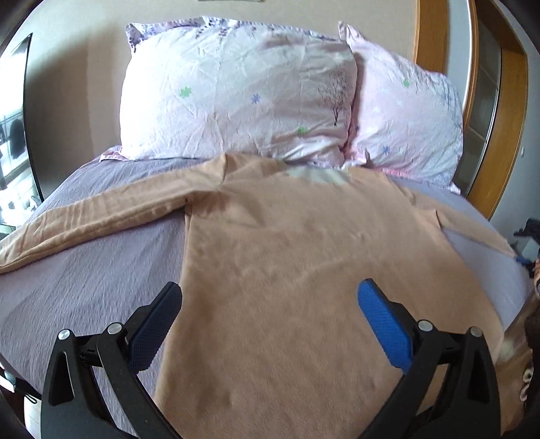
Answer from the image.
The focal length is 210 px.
Operator: Say the depth of pixel 266,154. [m] Number only.
Robot: 0.418
Operator: Would you say pixel 222,45 is behind pixel 404,79, depth-wise, from the camera's view?
Robot: no
Operator: How far is pixel 280,124 from where the picture was taken? [m] Number only.
Robot: 0.386
Operator: At what distance from the camera does pixel 287,325 appear? [m] Number only.
Robot: 0.153
Operator: In this picture, how far from the camera is pixel 198,171? [m] Number only.
Robot: 0.351
Operator: Checking: how far is pixel 253,170 from my camera right now? [m] Number only.
Robot: 0.369
Operator: dist pixel 287,325 to pixel 222,45? [m] Number only.
Robot: 0.467
